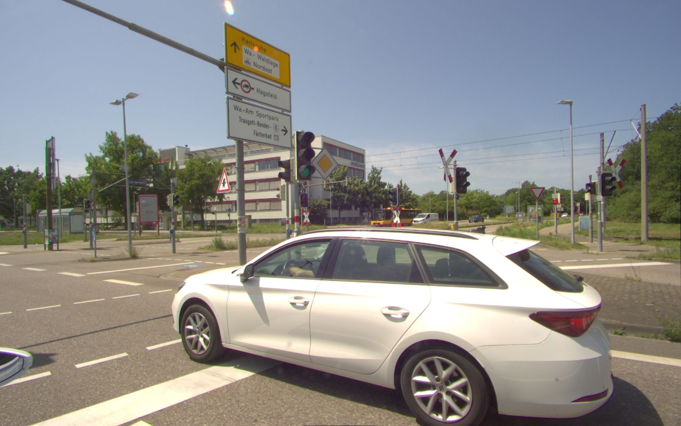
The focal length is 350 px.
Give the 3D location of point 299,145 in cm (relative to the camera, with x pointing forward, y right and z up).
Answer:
(822, -98, 168)

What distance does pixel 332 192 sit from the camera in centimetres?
6312

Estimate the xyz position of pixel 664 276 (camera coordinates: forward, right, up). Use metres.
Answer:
(9.35, 8.68, -1.46)

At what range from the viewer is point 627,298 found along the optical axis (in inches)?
249

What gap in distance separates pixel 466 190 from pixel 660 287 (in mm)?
6903

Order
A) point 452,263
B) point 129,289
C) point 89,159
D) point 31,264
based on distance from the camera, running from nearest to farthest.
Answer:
1. point 452,263
2. point 129,289
3. point 31,264
4. point 89,159

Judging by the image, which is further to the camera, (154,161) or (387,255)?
(154,161)

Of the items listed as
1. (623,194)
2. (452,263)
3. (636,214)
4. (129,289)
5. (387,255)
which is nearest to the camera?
(452,263)

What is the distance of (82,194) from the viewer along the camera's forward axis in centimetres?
5677

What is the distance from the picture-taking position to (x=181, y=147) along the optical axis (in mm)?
70140

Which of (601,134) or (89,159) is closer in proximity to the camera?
(601,134)

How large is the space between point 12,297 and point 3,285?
217cm

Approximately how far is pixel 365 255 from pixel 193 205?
51931mm

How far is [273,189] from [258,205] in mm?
4155

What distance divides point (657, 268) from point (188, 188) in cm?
4852

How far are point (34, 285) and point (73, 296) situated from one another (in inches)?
103

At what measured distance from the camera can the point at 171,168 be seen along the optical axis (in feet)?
207

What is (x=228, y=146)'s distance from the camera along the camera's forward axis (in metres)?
67.0

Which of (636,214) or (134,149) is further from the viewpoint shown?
(134,149)

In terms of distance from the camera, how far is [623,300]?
620cm

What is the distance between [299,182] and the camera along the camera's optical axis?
844 cm

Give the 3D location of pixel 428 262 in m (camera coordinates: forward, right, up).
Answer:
(2.73, 0.69, -0.32)

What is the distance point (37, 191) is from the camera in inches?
2635
